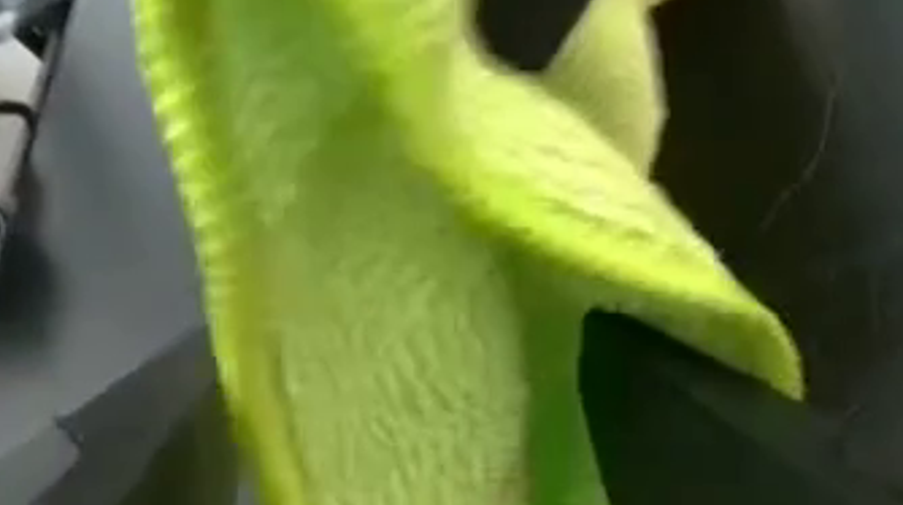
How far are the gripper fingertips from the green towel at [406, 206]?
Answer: approx. 2.4 cm
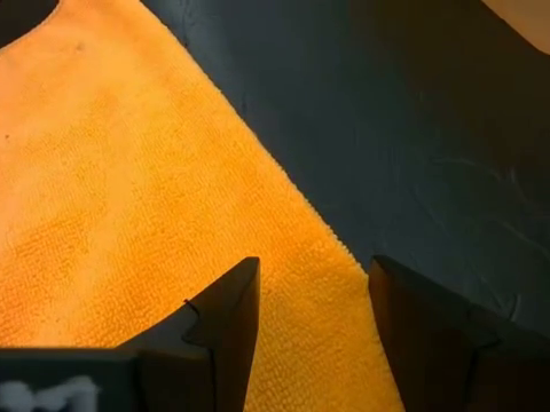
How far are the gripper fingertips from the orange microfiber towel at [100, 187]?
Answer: approx. 9.6 cm
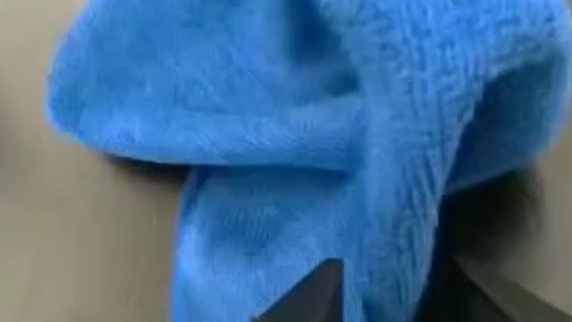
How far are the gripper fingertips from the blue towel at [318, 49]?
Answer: approx. 7.4 cm
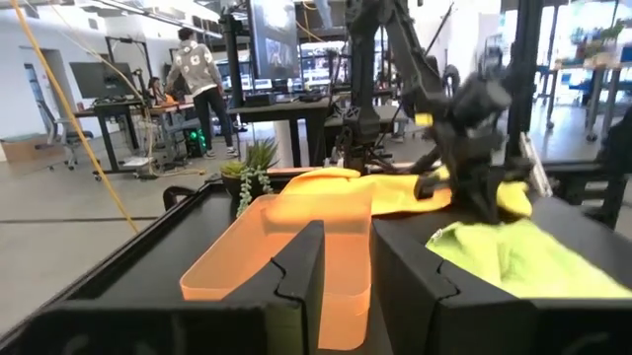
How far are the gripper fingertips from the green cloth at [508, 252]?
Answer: approx. 40.0 cm
